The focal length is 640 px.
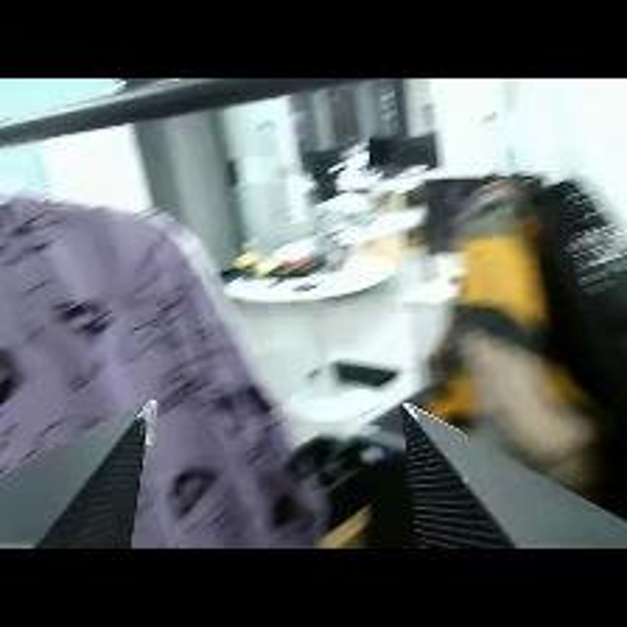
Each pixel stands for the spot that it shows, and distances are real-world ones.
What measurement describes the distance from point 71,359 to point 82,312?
5.3 cm

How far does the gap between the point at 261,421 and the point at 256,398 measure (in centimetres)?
3.9

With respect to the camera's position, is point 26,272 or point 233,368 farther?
point 233,368

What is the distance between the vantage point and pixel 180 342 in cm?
89.0

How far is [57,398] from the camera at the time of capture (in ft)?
2.153

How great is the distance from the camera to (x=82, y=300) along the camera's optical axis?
68.2cm

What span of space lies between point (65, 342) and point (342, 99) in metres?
5.746

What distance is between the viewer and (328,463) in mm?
2160

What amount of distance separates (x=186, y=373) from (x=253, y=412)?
0.164m

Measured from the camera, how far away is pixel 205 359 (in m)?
0.932

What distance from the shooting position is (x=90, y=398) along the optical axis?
681 mm

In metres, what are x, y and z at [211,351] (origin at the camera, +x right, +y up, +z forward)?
(-0.089, -0.005, 0.940)

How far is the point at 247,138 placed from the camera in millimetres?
6176

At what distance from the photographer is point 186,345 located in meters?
0.899

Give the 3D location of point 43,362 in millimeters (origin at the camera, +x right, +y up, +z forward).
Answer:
(-230, -14, 646)

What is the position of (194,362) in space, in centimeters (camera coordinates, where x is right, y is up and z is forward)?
(-11.0, -2.1, 91.5)

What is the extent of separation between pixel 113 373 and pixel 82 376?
0.131ft

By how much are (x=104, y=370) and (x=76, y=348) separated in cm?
4.1

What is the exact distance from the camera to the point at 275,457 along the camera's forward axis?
1059mm

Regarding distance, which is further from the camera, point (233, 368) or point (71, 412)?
point (233, 368)
